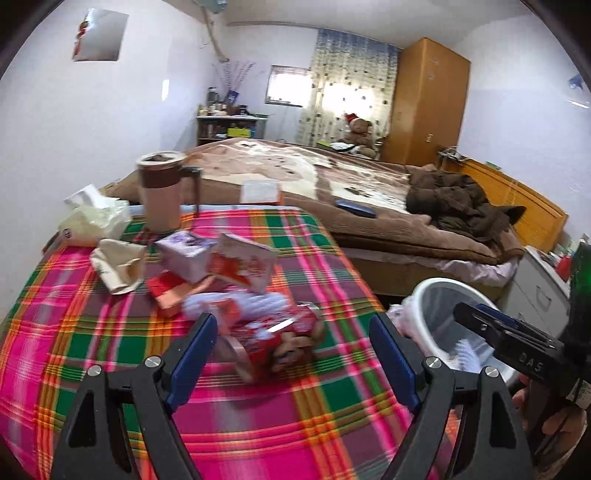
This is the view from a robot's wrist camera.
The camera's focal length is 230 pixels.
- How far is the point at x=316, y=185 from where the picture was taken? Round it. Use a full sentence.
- From the look of it, the point at x=316, y=185 is 37 inches from the camera.
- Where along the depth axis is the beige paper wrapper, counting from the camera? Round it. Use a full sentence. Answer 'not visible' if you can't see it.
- From the look of it, the beige paper wrapper is 10 inches from the camera.
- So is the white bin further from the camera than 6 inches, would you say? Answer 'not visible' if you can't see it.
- yes
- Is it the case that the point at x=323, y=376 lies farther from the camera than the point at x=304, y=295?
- no
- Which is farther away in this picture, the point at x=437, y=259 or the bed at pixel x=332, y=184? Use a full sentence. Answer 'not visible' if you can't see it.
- Comparing the point at x=437, y=259 with the bed at pixel x=332, y=184, the object at greater depth is the bed at pixel x=332, y=184.
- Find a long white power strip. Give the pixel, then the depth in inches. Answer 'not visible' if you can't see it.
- not visible
